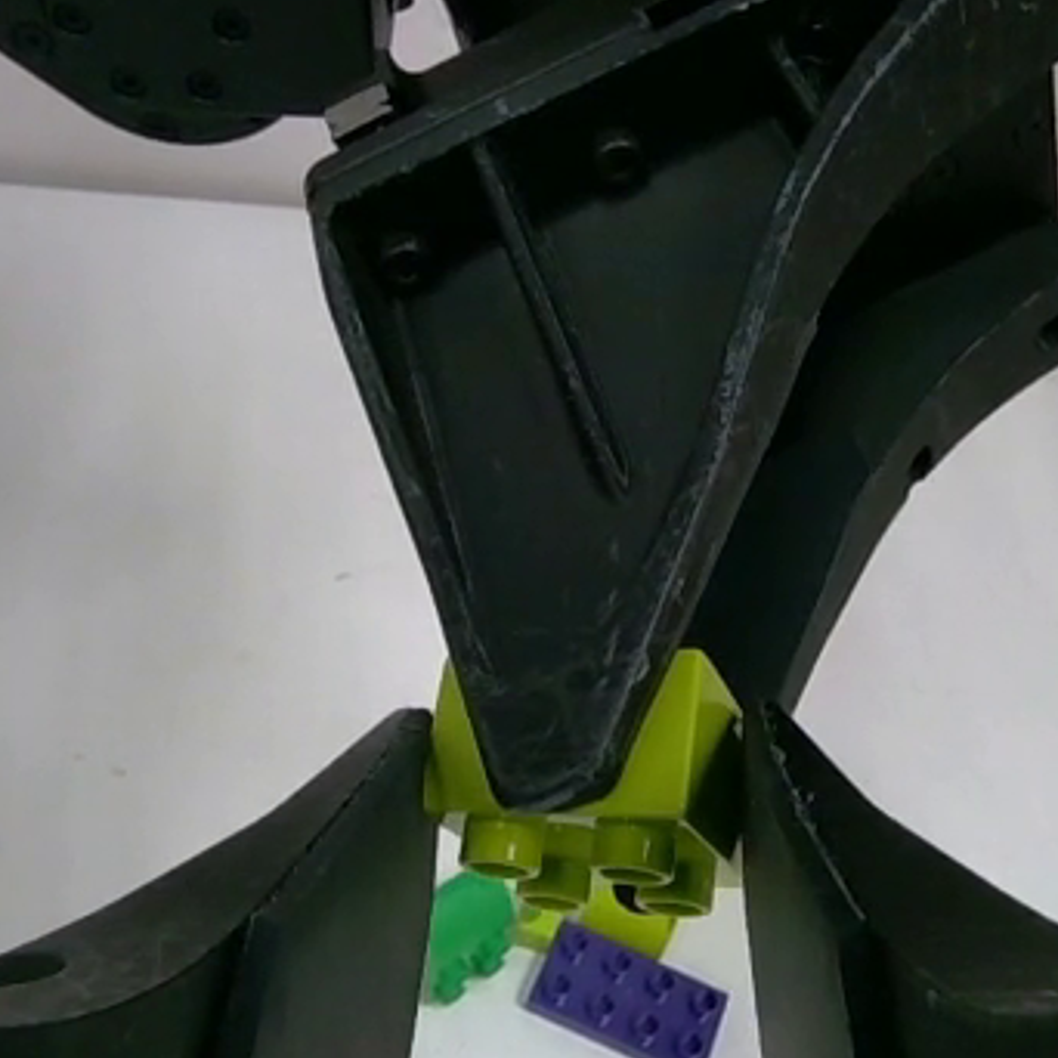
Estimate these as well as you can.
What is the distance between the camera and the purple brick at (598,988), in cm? 40.8 cm
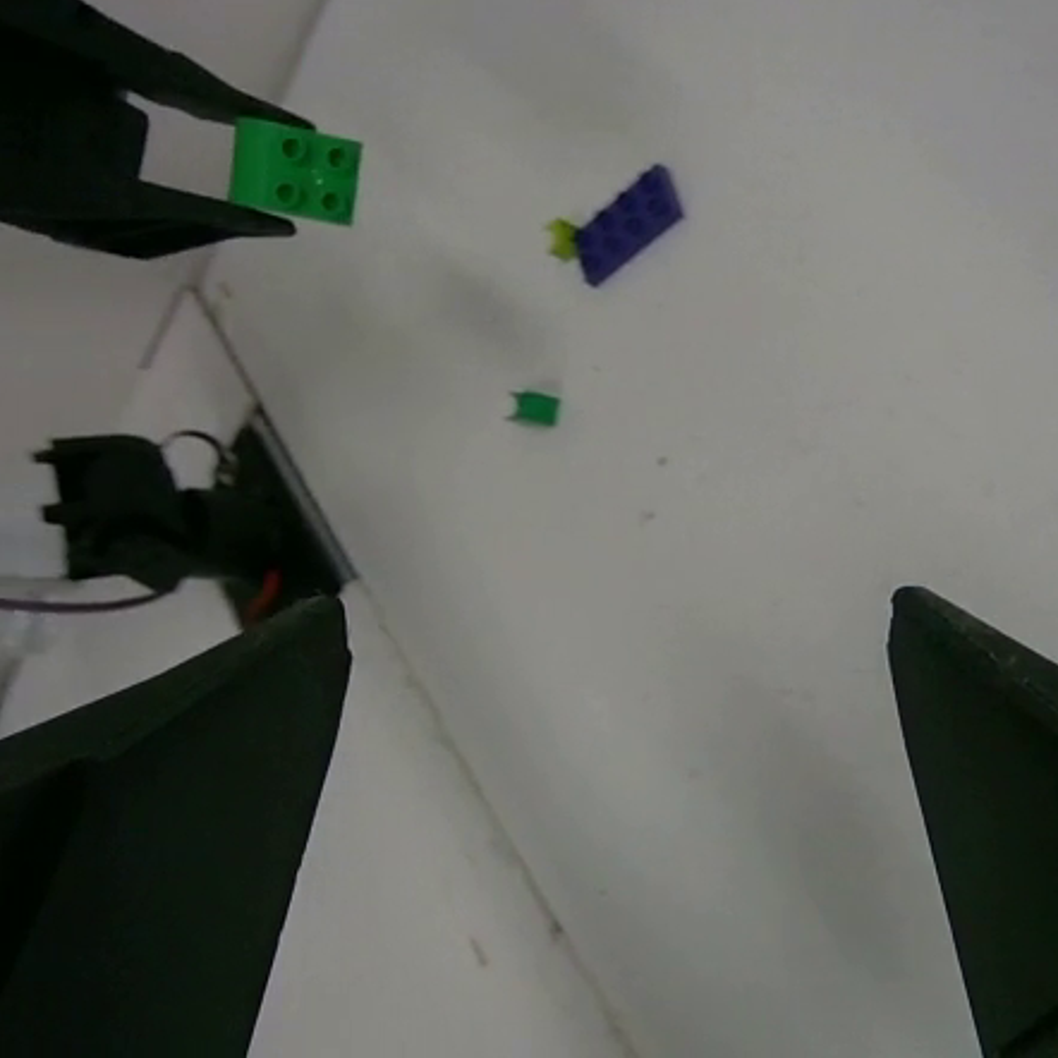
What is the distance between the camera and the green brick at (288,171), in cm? 34.7 cm
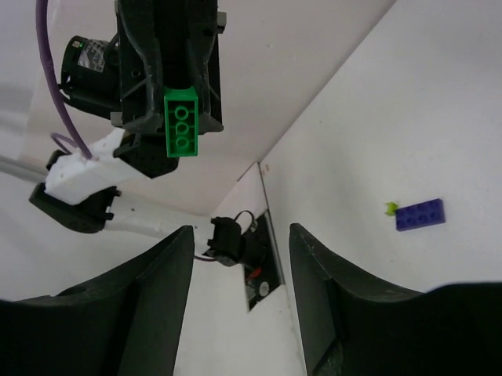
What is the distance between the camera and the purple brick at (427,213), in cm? 40.3 cm
